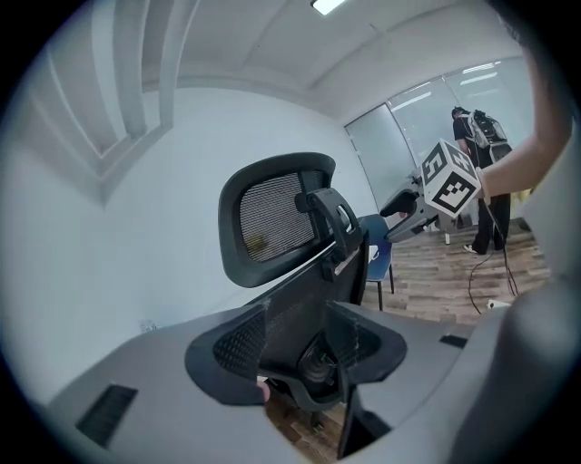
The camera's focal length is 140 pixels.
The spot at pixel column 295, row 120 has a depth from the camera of 1.358 metres.
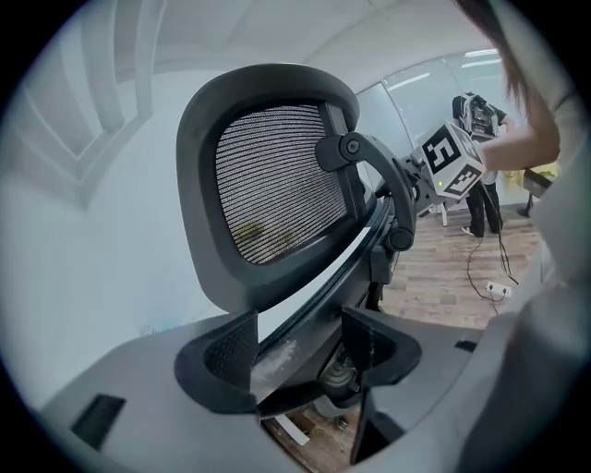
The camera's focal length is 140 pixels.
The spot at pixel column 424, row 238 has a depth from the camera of 1.416 metres.
